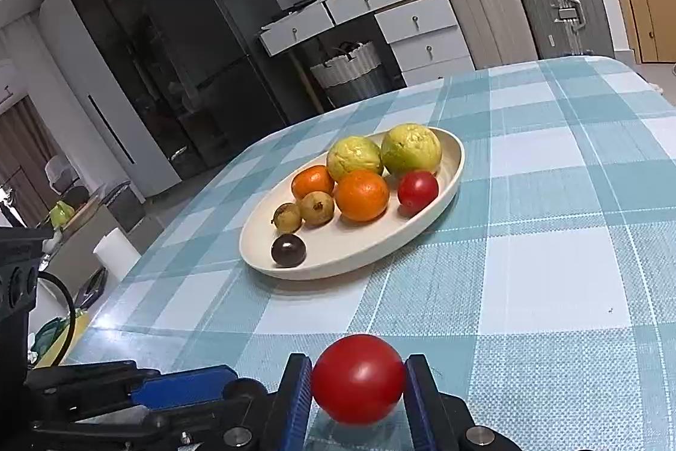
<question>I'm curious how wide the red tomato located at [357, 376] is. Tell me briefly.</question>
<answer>1.2 inches</answer>
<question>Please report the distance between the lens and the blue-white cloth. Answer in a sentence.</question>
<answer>Its depth is about 6.0 inches.</answer>
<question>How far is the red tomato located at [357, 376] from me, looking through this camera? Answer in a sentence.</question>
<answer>The red tomato located at [357, 376] sits about 4.4 inches away.</answer>
